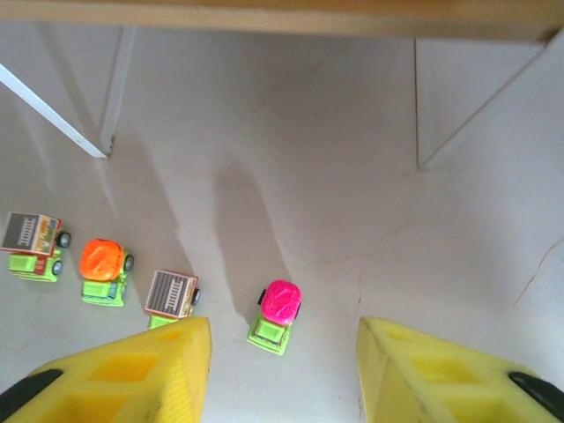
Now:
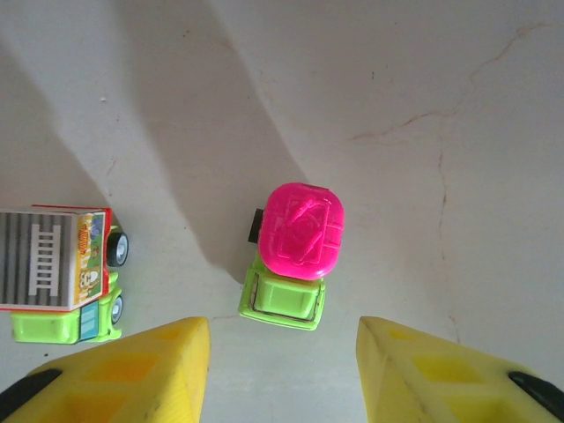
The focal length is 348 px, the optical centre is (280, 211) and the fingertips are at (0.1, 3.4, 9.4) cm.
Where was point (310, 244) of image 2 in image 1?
[282, 307]
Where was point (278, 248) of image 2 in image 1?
[269, 307]
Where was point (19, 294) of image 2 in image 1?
[160, 307]
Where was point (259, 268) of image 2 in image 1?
[260, 316]
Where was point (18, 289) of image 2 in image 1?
[160, 304]
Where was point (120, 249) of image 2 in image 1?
[196, 297]
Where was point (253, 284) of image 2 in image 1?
[255, 323]
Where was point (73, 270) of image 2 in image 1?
[183, 301]
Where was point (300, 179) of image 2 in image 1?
[286, 278]
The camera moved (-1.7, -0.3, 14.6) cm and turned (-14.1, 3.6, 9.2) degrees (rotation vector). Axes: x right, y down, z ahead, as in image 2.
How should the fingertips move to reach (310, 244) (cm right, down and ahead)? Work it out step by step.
Same point in image 1: (282, 307)
Lens distortion: small
With the camera's turn undone = (282, 307) rotated by (14.1, -3.6, -9.2) degrees = (268, 220)
Disparity in x = 268 − 310 = -42 px
Pixels from centre = 268 − 280 = -12 px
Depth = (focal length × move right − pixels from centre × move ahead) / disparity = (348 × (-1.7) − (-12) × 14.6) / (-42) = (-591.6 − (-175.2)) / (-42) = -416.4 / (-42) = 9.9 cm
Right of the camera = (x − centre x) × depth / focal length = (310 − 280) × 9.9 / 348 = 0.9 cm
Down from the camera = (y − centre y) × depth / focal length = (244 − 211) × 9.9 / 348 = 0.9 cm
Offset = (right, down, depth) − fingertips = (0.9, 0.9, 9.9) − (0.1, 3.4, 9.4) = (0.8, -2.5, 0.5) cm
Between the fingers? no
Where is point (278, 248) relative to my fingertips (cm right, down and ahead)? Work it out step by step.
Same point in image 1: (269, 307)
Lens distortion: small
With the camera's turn undone = (269, 307) rotated by (14.1, -3.6, -9.2) degrees = (256, 222)
Disparity in y = 222 − 248 = -26 px
Pixels from centre = 222 − 211 = 11 px
Depth = (focal length × move down − pixels from centre × move ahead) / disparity = (348 × (-0.3) − 11 × 14.6) / (-26) = (-104.4 − 160.6) / (-26) = -265 / (-26) = 10.2 cm
Right of the camera = (x − centre x) × depth / focal length = (278 − 280) × 10.2 / 348 = -0.1 cm
Down from the camera = (y − centre y) × depth / focal length = (248 − 211) × 10.2 / 348 = 1.1 cm
Offset = (right, down, depth) − fingertips = (-0.1, 1.1, 10.2) − (0.1, 3.4, 9.4) = (-0.2, -2.3, 0.8) cm
Between the fingers? no
